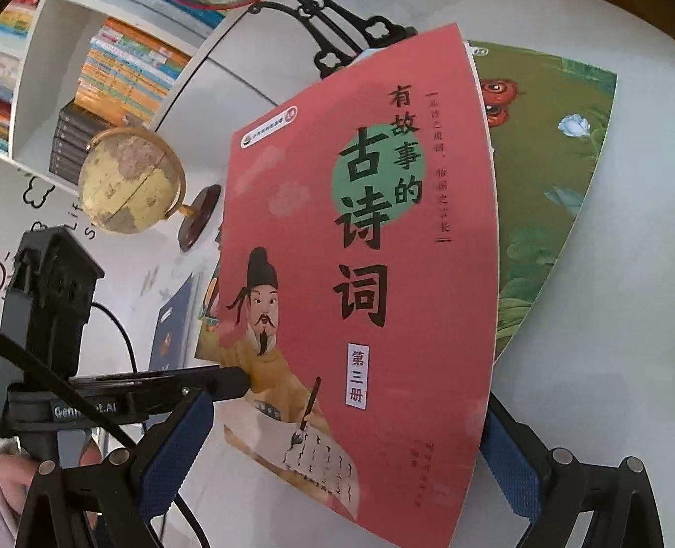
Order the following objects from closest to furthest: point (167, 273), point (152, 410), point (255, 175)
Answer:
1. point (152, 410)
2. point (255, 175)
3. point (167, 273)

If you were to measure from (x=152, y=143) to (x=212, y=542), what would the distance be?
20.08 inches

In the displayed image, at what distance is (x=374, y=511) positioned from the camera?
100mm

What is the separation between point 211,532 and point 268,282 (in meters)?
0.22

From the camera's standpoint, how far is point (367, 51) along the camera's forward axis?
0.23m

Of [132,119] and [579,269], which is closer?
[579,269]

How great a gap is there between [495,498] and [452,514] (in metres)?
0.02

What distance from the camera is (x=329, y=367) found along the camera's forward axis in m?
0.12

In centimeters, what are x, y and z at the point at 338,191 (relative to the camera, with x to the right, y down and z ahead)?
(0.0, -3.6, 12.8)

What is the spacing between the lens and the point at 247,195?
0.579 ft

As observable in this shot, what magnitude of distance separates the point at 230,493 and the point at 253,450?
63 mm

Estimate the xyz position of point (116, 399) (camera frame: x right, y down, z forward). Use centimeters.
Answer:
(-9.7, 5.2, 9.7)

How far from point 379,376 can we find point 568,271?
9.0cm

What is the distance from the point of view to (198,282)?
1.259ft

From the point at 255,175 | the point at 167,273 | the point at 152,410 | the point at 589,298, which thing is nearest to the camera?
the point at 589,298

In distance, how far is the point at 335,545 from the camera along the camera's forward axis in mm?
107

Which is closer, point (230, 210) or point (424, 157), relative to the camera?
point (424, 157)

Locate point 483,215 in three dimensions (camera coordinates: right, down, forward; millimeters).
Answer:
(46, -19, 88)

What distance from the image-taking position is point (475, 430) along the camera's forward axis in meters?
0.08

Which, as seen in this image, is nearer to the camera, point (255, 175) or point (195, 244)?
point (255, 175)

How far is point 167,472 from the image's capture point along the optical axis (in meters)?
0.06

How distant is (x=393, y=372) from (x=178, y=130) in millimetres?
584

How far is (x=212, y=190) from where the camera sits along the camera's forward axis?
50.1 cm
